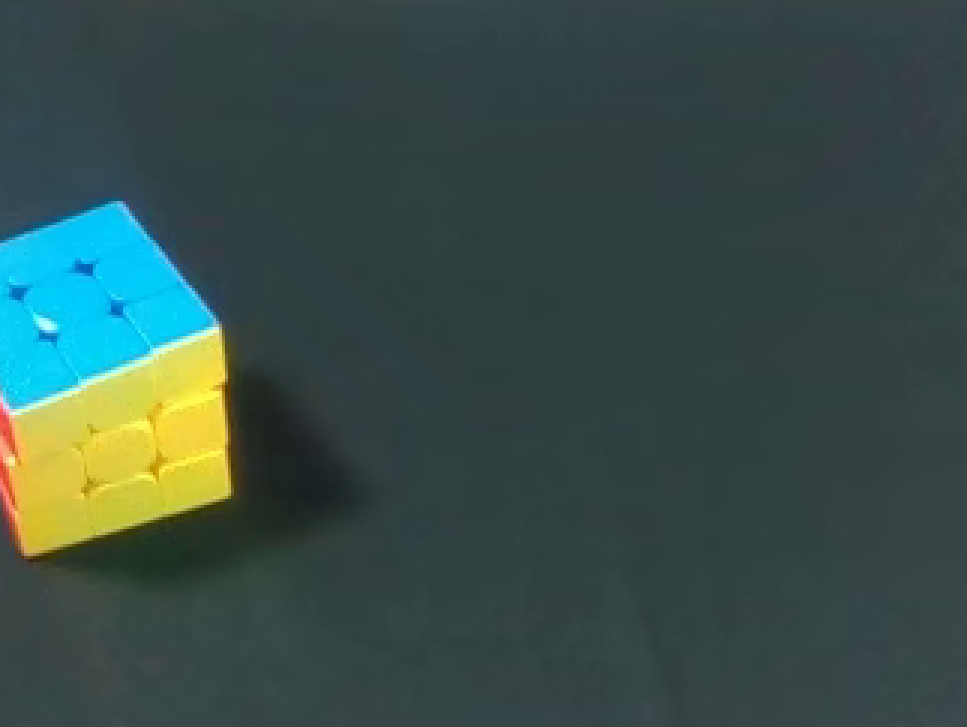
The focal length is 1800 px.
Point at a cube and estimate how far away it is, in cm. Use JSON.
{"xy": [79, 374], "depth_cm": 42.6}
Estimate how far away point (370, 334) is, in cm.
52.7
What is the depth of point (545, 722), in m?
0.431
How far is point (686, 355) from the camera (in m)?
0.522
